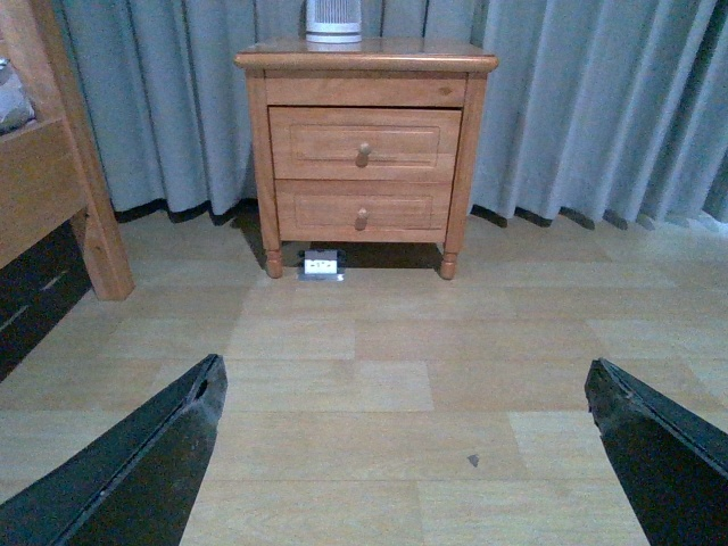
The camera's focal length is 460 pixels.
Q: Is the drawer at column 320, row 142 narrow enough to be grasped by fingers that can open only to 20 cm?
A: yes
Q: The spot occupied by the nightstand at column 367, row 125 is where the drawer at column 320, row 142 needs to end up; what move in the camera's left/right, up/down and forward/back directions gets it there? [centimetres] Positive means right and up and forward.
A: +9.5, +3.0, -1.3
